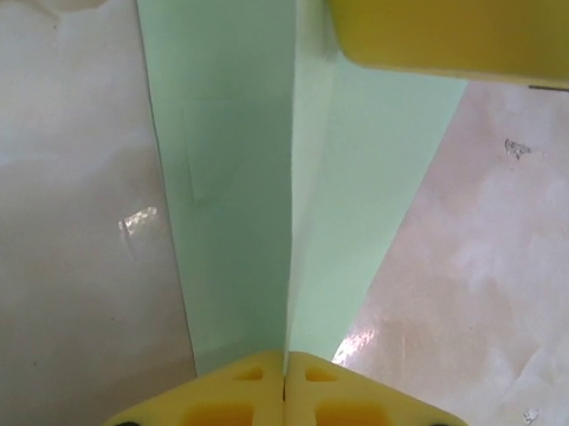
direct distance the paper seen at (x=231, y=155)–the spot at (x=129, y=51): 3 centimeters
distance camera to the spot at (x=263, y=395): 7 centimeters
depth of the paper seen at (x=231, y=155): 10 centimeters
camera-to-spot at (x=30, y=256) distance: 8 centimeters
